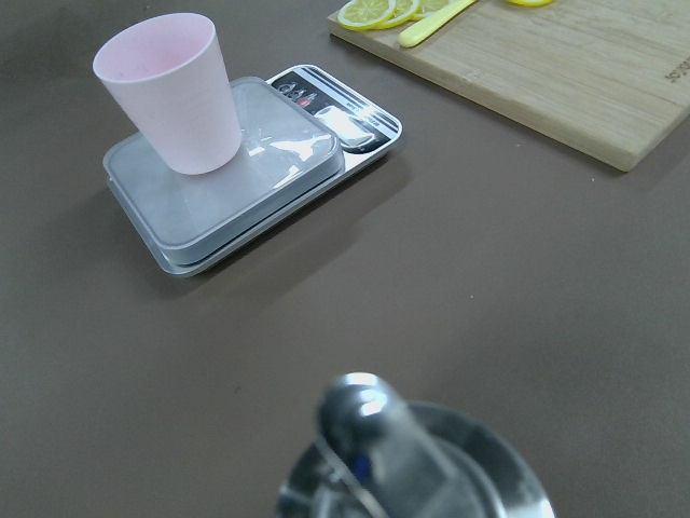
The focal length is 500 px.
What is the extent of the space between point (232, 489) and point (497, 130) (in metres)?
0.31

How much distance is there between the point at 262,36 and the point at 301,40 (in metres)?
0.05

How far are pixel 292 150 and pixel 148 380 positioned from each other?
0.18 m

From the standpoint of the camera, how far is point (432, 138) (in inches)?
15.47

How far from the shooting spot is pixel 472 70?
1.347 feet

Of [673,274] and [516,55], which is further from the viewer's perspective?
[516,55]

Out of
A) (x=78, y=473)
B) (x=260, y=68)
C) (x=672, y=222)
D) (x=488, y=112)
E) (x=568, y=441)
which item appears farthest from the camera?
(x=260, y=68)

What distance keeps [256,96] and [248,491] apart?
289 mm

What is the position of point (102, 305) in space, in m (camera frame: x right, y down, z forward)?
(-0.168, 0.034, 0.345)

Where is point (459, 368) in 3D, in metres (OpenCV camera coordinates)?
(0.063, 0.061, 0.275)

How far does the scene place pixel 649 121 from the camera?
34.3 cm

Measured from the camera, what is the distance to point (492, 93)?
39.2cm

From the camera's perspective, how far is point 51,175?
44.8 centimetres

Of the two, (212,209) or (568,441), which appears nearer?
(568,441)

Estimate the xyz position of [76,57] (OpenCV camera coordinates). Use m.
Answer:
(-0.316, -0.234, 0.582)

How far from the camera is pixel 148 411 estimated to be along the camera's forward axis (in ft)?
0.95

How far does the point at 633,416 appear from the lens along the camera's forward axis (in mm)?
245

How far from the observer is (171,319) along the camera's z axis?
32.8cm

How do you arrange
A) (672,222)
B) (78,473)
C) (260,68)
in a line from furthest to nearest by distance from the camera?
(260,68)
(672,222)
(78,473)

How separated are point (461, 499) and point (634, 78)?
33.6cm

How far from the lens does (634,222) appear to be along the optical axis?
0.31 metres

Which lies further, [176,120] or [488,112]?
[488,112]

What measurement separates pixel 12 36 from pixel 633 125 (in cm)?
73.5
